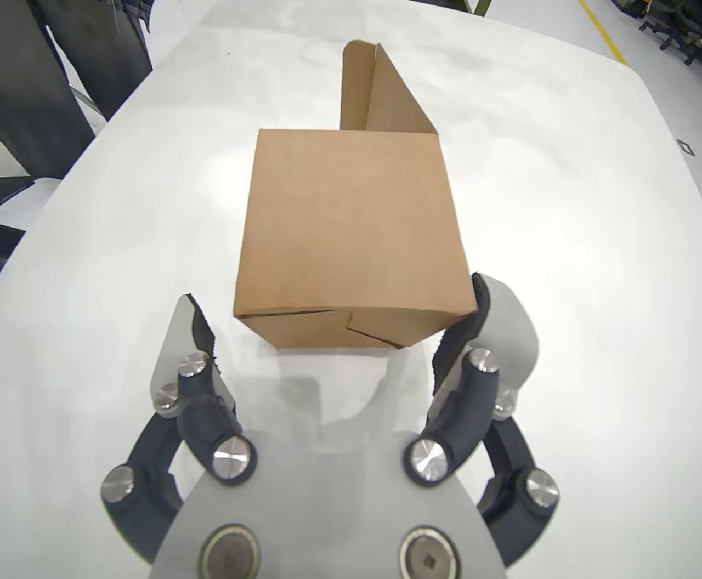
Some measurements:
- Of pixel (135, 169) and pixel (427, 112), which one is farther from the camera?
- Pixel (427, 112).
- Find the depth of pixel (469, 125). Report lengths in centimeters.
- 24.2 cm.
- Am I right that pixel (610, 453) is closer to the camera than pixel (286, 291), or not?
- No.
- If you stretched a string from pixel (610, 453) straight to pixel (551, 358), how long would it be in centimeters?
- 6.6 cm.
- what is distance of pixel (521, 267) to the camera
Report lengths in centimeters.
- 18.6 cm.
